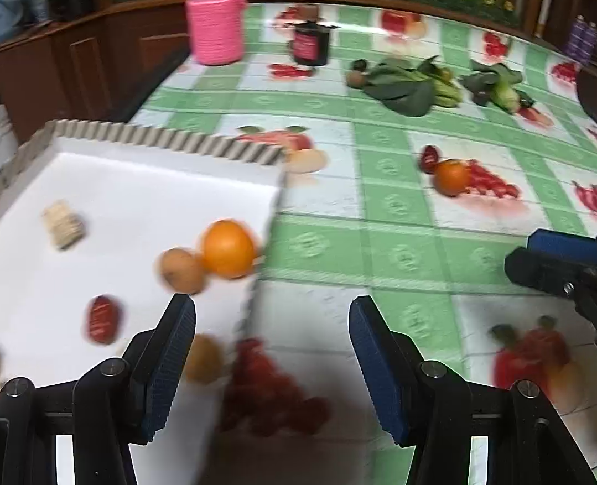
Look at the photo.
Of the pink-sleeved jar near (x=214, y=10) and the red date near (x=103, y=319), which has the smaller depth? The red date.
How far does the camera sit from the dark jar near (x=311, y=43)? 422 mm.
How much distance separates the camera from the spot at pixel (x=411, y=150)? 319 mm.
Tell me if the brown round fruit near (x=180, y=270) is nearer to the camera than 300 mm. Yes.
